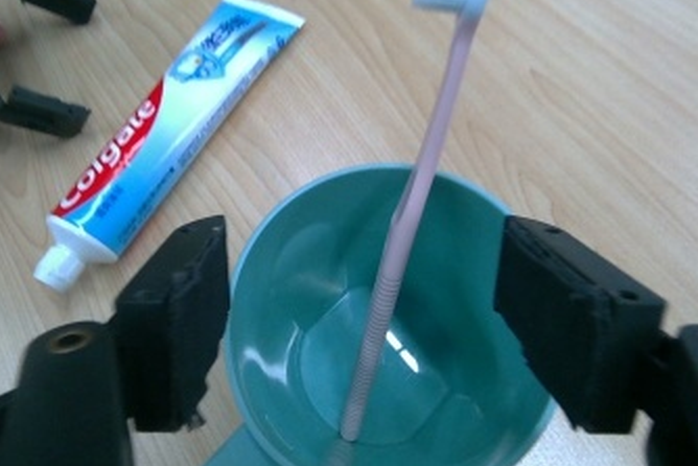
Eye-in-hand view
Input: Tell me the width of the toothpaste tube near (97, 218) in the real world. (Unit: m) Return JSON.
Output: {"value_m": 0.038}
Input: How much is the distance from the teal cup near (312, 233) to the toothpaste tube near (97, 218)? (Unit: m) Return JSON.
Output: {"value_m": 0.118}
